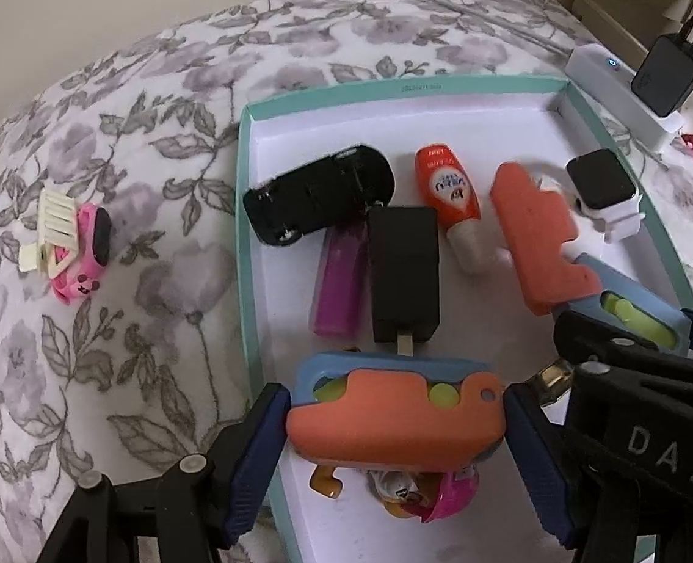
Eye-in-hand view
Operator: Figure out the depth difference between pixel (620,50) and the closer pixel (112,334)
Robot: Just about 13.0 cm.
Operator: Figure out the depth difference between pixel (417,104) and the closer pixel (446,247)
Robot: Just about 3.8 cm.
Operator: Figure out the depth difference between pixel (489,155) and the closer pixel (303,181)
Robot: Just about 4.4 cm.
